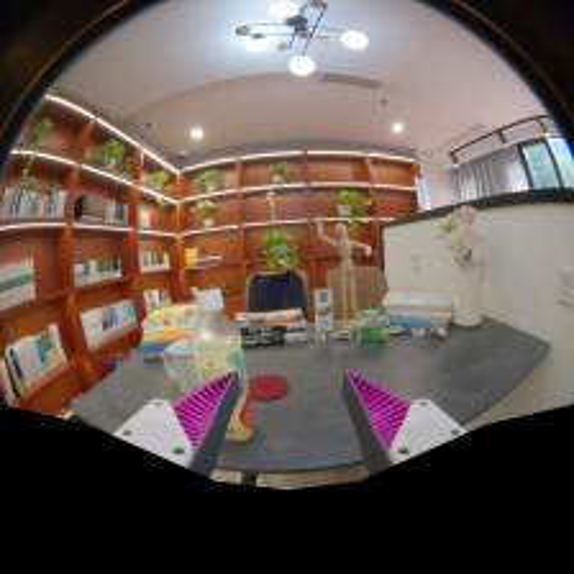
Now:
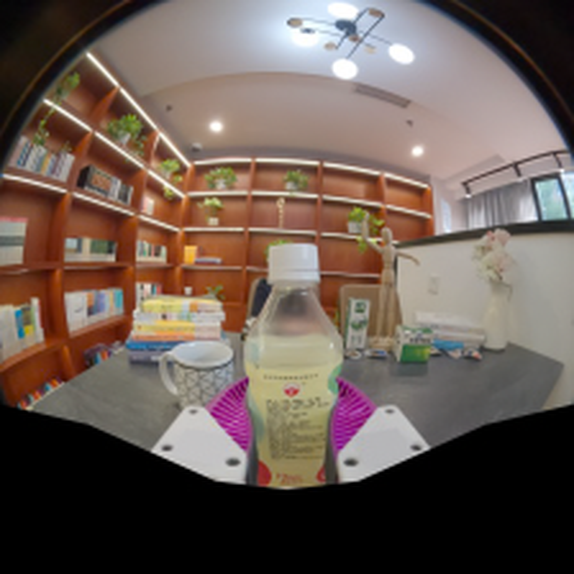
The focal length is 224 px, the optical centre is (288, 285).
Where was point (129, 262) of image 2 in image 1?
[135, 274]
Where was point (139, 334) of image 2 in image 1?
[148, 339]
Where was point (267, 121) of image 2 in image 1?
[245, 121]
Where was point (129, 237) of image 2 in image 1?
[131, 251]
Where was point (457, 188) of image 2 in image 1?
[444, 159]
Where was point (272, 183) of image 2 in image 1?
[260, 177]
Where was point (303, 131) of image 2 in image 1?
[281, 125]
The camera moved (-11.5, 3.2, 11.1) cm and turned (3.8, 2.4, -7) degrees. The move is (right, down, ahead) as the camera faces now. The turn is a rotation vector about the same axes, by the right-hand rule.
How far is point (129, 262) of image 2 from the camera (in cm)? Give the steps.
In image 1: (135, 274)
Lens distortion: too large to triangulate
Depth by eye ≈ 145.2 cm
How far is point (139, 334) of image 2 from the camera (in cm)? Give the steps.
In image 1: (148, 339)
Lens distortion: too large to triangulate
Depth by eye ≈ 38.9 cm
